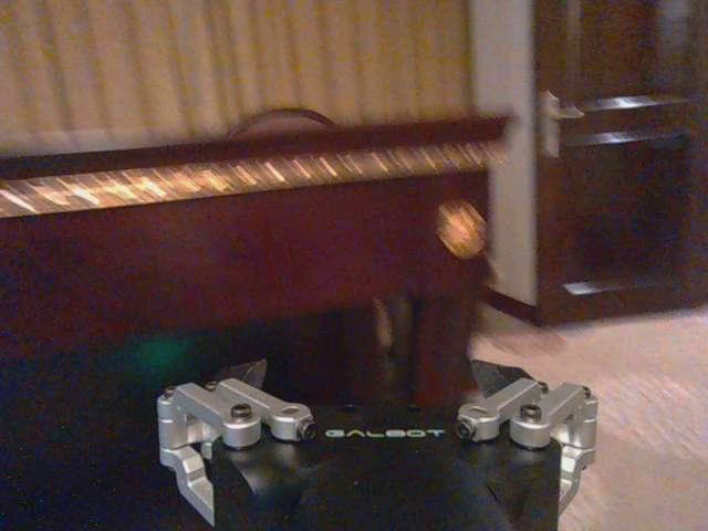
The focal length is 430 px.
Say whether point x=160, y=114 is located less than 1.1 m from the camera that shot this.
nope
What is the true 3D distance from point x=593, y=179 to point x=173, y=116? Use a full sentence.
From point x=593, y=179 to point x=173, y=116 it is 1.74 m.
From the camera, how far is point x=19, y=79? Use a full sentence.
The distance between the lens and point x=19, y=79 is 1.69 m.
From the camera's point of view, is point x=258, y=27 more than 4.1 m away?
nope
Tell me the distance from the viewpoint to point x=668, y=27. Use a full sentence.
By my estimate, point x=668, y=27 is 1.51 m from the camera.
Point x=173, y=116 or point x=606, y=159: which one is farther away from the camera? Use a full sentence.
In terms of distance to the camera, between point x=173, y=116 and point x=606, y=159 the larger belongs to point x=173, y=116.
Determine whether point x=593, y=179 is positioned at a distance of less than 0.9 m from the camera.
nope
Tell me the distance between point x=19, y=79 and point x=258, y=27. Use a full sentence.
The vector from point x=19, y=79 to point x=258, y=27 has a length of 0.98 m.
